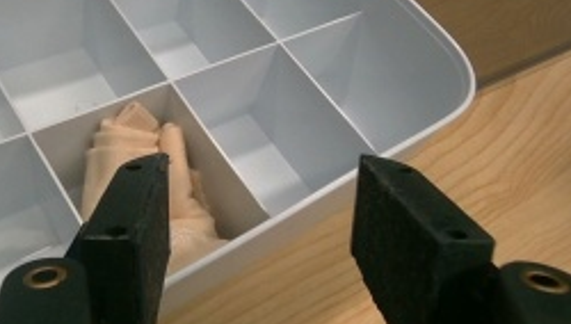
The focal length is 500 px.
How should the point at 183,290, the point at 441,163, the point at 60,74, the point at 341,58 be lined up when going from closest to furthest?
the point at 183,290, the point at 60,74, the point at 341,58, the point at 441,163

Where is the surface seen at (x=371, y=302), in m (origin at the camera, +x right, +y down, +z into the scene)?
(0.040, 0.068, 0.246)

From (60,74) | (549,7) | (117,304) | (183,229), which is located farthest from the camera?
(549,7)

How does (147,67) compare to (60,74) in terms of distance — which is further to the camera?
(60,74)

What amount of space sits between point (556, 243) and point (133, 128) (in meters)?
0.251

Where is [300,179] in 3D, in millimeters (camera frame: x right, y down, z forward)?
(7, 9, 266)

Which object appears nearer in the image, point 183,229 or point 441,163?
point 183,229

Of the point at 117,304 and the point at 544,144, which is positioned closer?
the point at 117,304

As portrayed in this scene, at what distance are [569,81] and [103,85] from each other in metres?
0.342

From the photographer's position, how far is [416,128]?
261mm

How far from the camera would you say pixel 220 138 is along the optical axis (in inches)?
10.34

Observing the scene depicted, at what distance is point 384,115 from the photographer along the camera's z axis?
0.282 m

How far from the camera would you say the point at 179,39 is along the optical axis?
0.293m

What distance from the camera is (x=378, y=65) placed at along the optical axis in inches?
10.88

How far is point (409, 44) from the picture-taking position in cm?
25.7

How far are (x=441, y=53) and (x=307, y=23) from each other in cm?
8.8

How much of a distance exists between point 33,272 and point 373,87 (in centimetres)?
24.1

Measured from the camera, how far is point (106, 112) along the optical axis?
18.9cm

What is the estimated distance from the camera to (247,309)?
22.3cm

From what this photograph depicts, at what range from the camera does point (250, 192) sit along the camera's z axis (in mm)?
189

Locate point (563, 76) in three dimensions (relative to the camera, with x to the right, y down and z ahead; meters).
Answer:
(0.206, -0.064, 0.404)

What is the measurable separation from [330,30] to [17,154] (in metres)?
0.164

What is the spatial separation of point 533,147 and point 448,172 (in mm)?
76
